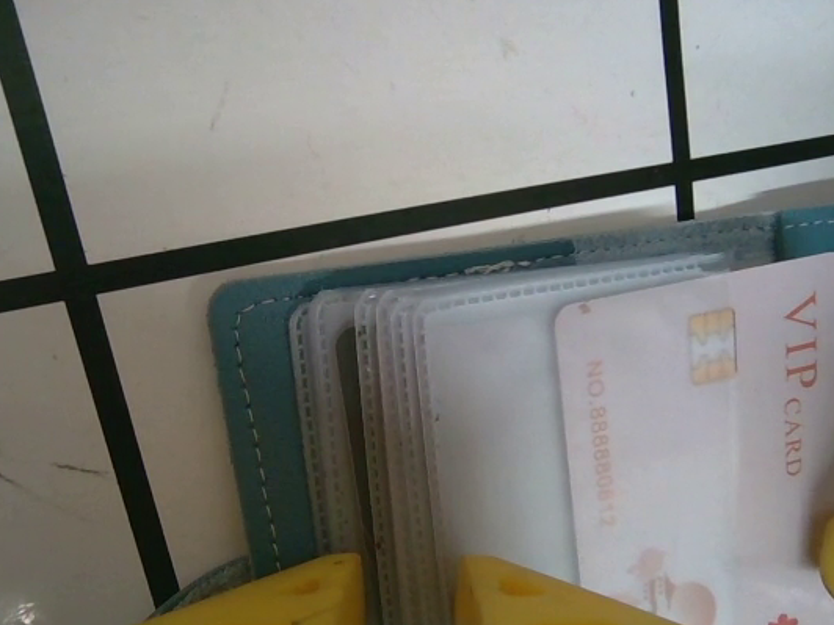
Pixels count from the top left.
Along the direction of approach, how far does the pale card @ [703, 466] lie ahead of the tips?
around 0.6 in

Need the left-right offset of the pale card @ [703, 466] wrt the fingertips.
1.9 in to the right

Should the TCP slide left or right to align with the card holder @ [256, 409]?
left

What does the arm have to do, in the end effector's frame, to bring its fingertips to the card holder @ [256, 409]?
0.9 in to the left / 1.1 in up / 0.2 in forward

